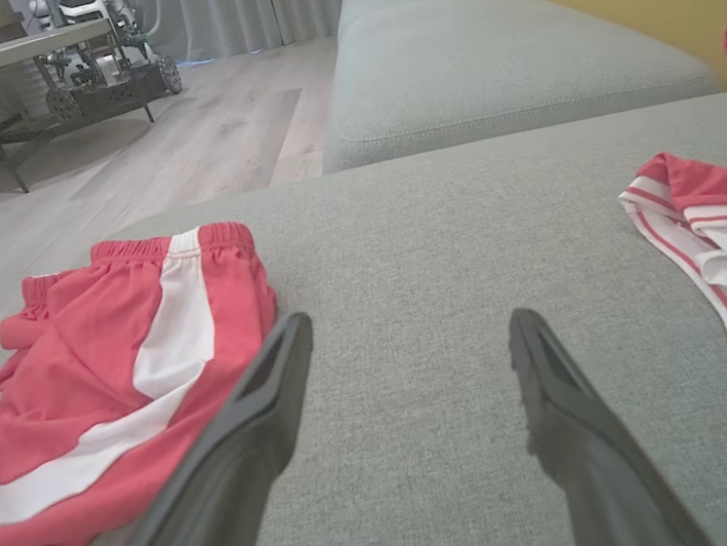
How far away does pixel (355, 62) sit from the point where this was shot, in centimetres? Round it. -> 96 centimetres
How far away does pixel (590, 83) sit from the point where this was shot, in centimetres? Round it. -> 65 centimetres
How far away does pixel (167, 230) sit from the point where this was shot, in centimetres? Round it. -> 48 centimetres
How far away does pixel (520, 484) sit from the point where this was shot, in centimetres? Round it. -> 20 centimetres
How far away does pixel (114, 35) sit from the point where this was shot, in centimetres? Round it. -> 247 centimetres
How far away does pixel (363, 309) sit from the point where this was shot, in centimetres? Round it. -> 30 centimetres
